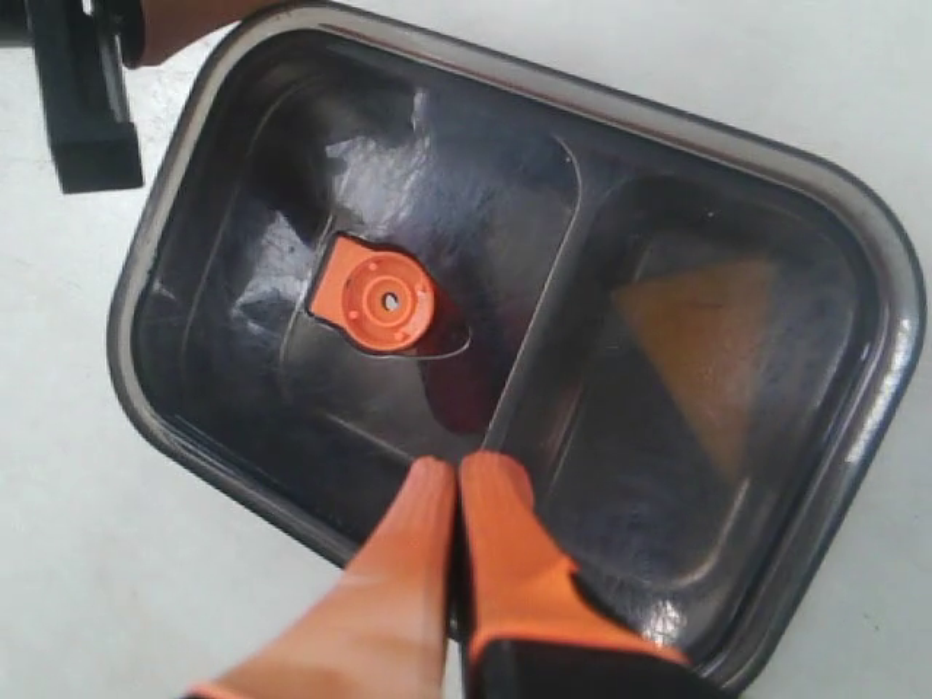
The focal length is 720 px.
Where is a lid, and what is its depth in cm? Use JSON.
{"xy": [481, 262], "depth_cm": 28.0}
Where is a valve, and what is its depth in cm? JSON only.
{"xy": [376, 296], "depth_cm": 22.9}
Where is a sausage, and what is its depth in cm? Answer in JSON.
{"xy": [463, 395], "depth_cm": 27.6}
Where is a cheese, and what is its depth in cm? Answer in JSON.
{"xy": [714, 342], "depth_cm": 24.3}
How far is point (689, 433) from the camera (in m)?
0.247
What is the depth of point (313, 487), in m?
0.258
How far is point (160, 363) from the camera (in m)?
0.265
